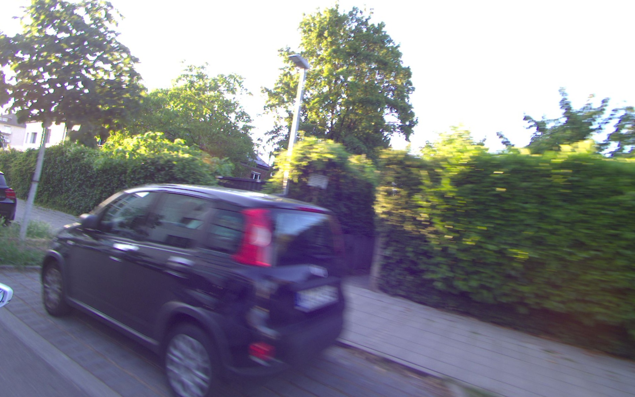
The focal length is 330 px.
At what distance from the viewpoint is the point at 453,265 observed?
5388 mm

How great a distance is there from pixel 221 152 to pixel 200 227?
1857 centimetres

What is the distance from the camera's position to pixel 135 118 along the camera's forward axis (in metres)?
6.11

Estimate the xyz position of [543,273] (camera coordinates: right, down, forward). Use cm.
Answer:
(325, 93, 473)

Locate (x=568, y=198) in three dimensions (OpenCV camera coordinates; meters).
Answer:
(3.50, -0.12, 4.58)

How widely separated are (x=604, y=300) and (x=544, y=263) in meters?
0.78

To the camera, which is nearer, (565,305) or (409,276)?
(565,305)

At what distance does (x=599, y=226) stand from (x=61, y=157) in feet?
58.3

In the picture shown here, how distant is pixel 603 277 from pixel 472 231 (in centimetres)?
169

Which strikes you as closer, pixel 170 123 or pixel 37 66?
pixel 37 66

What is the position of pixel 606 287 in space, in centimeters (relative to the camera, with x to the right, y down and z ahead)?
(383, 103, 435)

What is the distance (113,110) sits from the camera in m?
5.74

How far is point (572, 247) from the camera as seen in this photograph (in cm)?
459

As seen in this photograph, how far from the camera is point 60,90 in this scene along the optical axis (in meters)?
5.90

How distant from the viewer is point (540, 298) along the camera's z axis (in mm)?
4809

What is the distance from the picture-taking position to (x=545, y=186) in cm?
471

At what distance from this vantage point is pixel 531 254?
15.4 ft

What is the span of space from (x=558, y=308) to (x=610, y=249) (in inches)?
39.8

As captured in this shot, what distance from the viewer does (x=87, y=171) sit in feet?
41.3

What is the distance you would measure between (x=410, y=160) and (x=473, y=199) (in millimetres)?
1314

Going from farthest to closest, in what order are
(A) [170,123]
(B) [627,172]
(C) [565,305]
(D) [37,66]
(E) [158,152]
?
(A) [170,123], (E) [158,152], (D) [37,66], (C) [565,305], (B) [627,172]

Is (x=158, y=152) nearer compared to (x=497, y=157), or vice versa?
(x=497, y=157)

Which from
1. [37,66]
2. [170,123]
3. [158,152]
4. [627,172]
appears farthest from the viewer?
[170,123]
